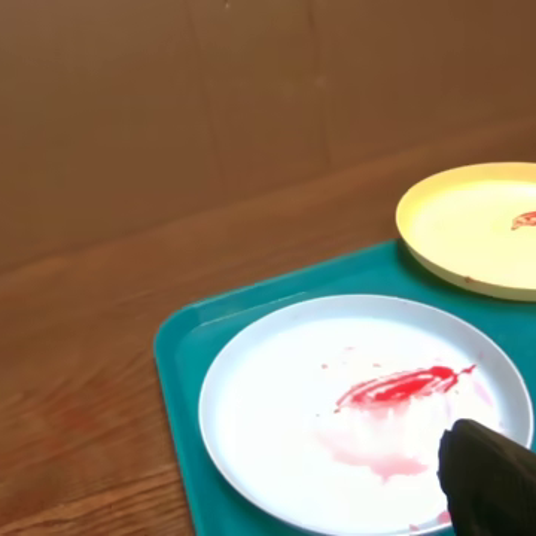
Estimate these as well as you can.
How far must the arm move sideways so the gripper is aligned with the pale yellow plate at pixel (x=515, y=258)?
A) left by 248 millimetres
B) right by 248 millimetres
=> B
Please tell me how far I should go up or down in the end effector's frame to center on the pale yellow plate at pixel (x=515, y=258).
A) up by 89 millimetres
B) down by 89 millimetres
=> B
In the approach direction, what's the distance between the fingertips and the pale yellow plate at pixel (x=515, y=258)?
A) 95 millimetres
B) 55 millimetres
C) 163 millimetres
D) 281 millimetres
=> D
